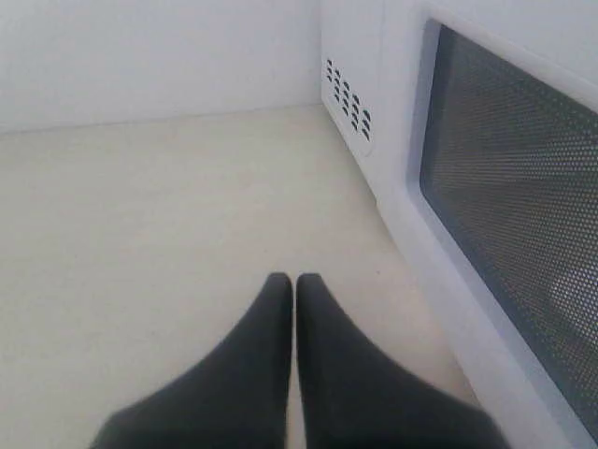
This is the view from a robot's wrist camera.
Give the pixel coordinates of a white wall. (Use "missing" if it's out of view.)
[160, 57]

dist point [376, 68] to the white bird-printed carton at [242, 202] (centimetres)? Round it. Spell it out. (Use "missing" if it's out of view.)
missing

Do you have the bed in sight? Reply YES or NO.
NO.

